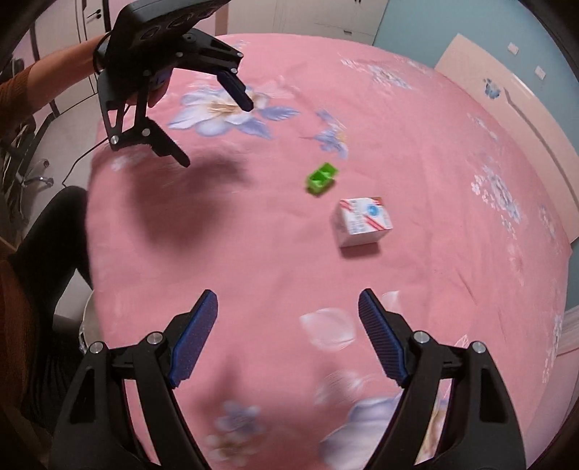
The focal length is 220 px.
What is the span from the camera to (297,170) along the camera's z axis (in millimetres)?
296

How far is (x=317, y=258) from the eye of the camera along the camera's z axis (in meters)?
0.244

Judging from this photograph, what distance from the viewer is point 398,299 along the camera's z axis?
23.1 centimetres

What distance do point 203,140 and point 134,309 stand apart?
250 mm

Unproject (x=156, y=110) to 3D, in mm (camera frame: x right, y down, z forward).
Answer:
(-260, -252, 333)

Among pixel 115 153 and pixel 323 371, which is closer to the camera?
pixel 323 371

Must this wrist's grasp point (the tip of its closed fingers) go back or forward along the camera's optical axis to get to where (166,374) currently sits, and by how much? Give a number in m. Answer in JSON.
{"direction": "back", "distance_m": 0.073}

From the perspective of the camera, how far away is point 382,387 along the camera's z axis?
0.587 feet

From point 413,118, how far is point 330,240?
47.2 centimetres

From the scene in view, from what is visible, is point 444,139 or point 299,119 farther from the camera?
point 444,139

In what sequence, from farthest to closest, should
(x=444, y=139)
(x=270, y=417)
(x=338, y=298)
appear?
(x=444, y=139) > (x=338, y=298) > (x=270, y=417)

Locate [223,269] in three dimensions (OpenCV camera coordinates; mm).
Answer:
(-66, 34, 219)

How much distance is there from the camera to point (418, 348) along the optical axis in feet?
0.212

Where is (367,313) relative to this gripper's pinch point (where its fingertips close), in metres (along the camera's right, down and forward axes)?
(0.039, 0.002, -0.028)

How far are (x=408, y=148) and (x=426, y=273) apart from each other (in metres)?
0.268

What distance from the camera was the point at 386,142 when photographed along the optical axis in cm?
36.8

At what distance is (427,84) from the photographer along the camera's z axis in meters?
0.745

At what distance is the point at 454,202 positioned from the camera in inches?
13.08

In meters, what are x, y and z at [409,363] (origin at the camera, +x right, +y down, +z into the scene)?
(0.044, 0.045, 0.061)

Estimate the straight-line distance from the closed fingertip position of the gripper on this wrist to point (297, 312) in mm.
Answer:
91

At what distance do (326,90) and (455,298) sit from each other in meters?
0.491

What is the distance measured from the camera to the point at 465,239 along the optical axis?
294mm

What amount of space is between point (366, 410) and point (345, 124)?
0.438 metres

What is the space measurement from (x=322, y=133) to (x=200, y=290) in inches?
11.59

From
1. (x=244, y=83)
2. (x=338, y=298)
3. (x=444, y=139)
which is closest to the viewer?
(x=338, y=298)

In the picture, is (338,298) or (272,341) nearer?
(272,341)

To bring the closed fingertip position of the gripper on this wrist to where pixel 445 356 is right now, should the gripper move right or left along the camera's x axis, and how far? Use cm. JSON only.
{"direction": "right", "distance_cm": 6.0}
